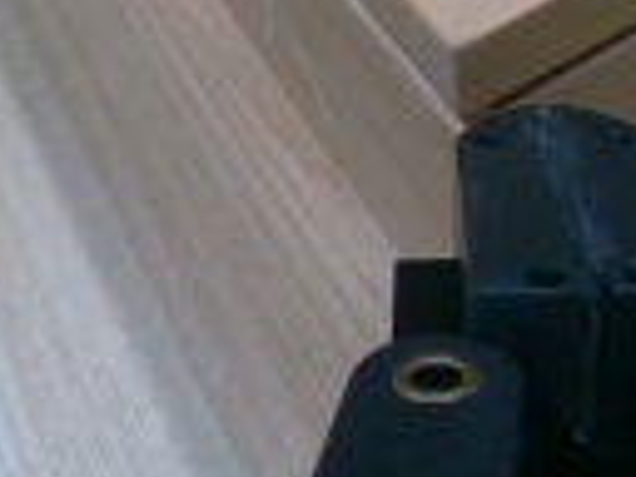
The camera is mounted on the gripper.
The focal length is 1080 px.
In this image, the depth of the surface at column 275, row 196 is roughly 20.8cm.
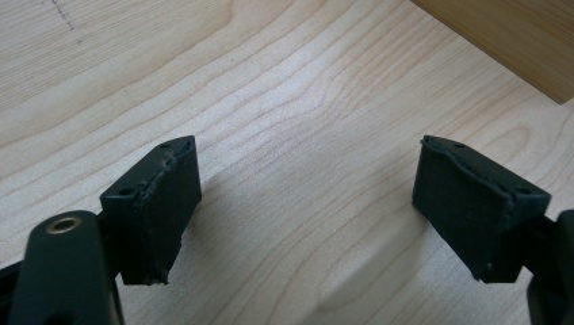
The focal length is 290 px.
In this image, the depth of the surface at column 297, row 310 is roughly 8.6cm.
